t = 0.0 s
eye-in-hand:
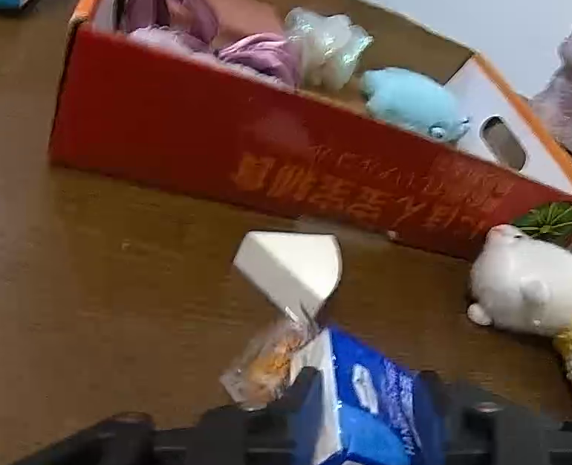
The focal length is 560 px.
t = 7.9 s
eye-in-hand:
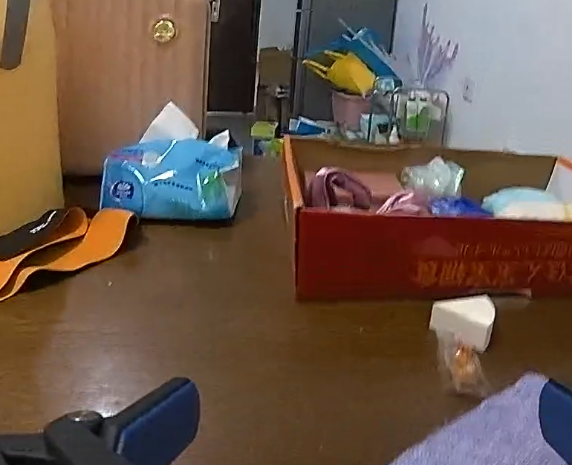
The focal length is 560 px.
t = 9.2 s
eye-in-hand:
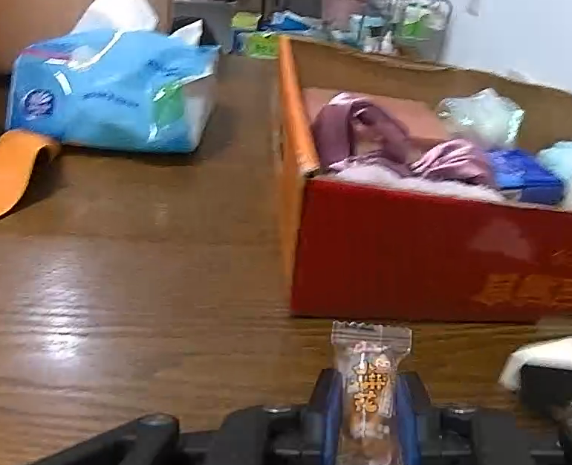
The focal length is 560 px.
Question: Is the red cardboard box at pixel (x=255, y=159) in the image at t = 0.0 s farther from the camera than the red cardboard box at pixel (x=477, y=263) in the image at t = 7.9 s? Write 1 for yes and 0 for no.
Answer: 0

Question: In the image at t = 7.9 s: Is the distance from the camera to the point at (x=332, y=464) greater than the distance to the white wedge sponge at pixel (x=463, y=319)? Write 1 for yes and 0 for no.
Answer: 0

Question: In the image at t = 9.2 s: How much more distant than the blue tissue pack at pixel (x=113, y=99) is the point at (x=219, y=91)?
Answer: About 0.148 m

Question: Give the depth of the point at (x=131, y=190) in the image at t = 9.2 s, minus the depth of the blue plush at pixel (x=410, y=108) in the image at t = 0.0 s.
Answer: -0.091 m

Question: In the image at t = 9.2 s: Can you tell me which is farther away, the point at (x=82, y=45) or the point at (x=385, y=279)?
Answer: The point at (x=82, y=45)

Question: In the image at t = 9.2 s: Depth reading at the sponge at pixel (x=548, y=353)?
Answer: About 0.207 m

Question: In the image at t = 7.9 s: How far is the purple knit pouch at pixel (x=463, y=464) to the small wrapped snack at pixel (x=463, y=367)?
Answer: About 0.108 m

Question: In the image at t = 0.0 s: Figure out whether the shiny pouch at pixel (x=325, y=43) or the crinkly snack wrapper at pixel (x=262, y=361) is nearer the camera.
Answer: The crinkly snack wrapper

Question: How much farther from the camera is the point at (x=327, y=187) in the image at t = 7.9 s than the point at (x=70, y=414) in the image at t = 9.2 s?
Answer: 0.278 m

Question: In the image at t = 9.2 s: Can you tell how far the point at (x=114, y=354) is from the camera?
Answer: About 0.214 m

